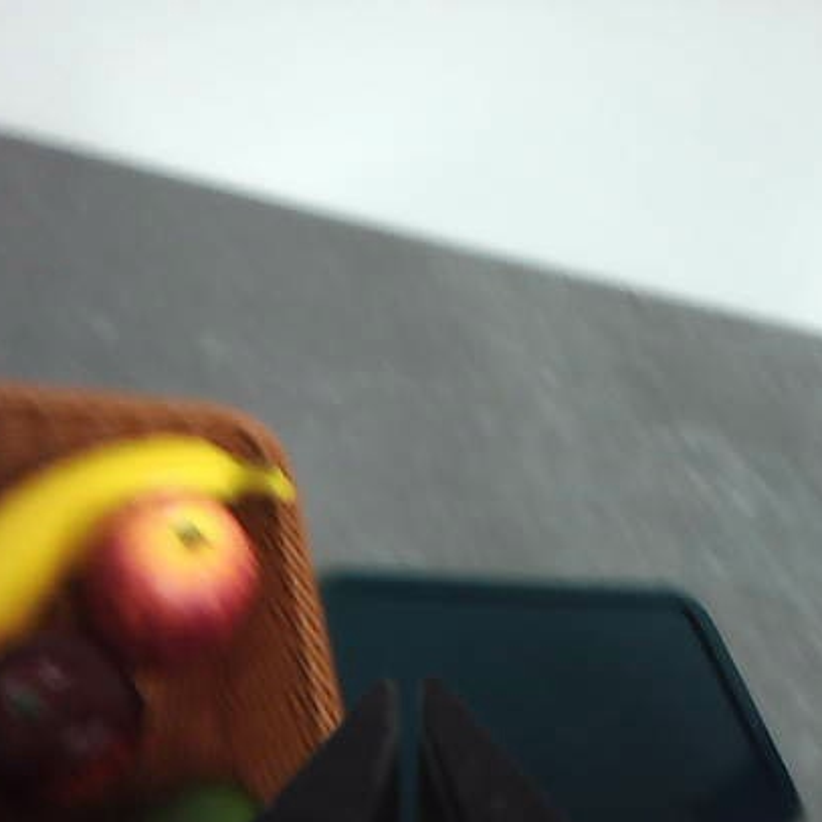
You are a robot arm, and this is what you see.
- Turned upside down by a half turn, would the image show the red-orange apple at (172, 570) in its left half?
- no
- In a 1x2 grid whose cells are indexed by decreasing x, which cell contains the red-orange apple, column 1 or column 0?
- column 1
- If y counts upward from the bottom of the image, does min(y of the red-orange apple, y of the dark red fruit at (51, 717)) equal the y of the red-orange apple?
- no
